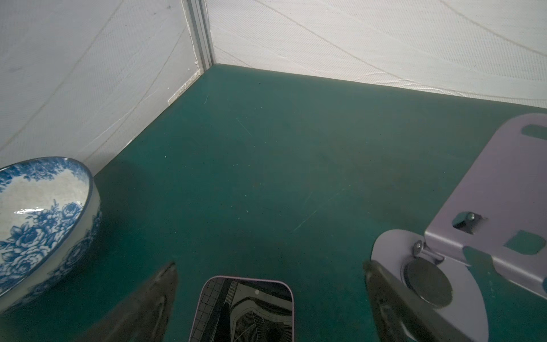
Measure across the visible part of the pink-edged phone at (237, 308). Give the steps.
Actual span: about 7.4 cm
Edges: (196, 308), (294, 308)
Span in the image = 294 - 196 = 98 px
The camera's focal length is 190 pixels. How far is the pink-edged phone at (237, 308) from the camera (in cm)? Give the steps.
Distance = focal length * actual span / span in the image = 190 * 7.4 / 98 = 14.3 cm
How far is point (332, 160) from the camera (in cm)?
24.0
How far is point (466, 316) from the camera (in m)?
0.141
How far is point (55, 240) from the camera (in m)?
0.175
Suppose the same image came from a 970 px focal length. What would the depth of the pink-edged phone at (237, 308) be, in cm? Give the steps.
Distance = focal length * actual span / span in the image = 970 * 7.4 / 98 = 73.2 cm
